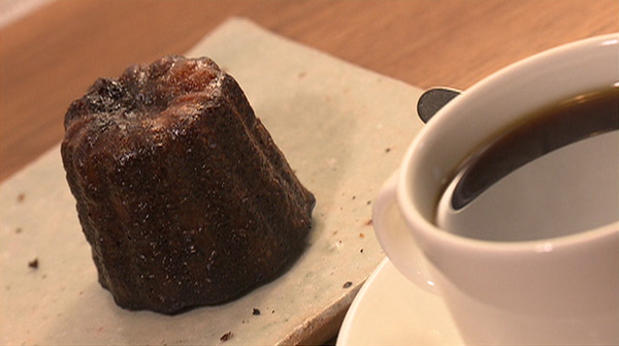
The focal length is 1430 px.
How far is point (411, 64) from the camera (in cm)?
43.4
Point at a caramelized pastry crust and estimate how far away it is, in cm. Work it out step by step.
Location: (181, 186)
Endpoints: (106, 79), (249, 289)
Size in pixels = sqrt((249 - 106)**2 + (289 - 79)**2) = 254 px
Real size ~ 6.5 cm
Depth = focal length * real size / size in pixels = 1430 * 6.5 / 254 = 36.6 cm
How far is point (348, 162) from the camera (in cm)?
40.5
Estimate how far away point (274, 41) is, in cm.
48.8
